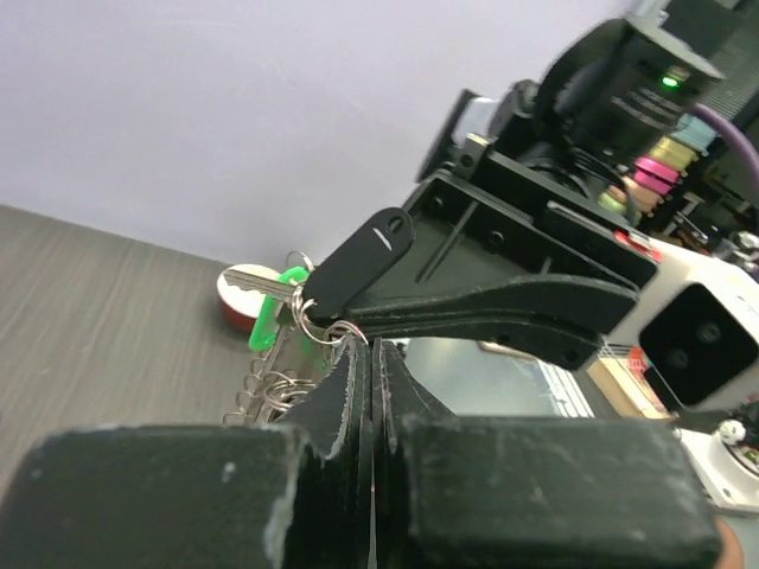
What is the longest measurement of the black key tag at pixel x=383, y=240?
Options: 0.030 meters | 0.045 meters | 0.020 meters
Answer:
0.045 meters
